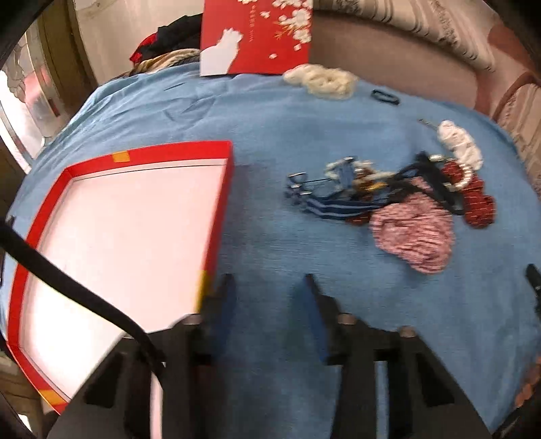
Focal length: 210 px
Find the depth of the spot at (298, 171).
18.7 cm
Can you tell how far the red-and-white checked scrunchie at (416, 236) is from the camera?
12.0 cm
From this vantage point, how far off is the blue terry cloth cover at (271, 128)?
22.2 cm
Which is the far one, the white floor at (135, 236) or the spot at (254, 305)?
The white floor at (135, 236)
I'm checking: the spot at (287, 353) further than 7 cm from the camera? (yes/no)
Yes
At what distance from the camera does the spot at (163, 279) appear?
13.1 cm
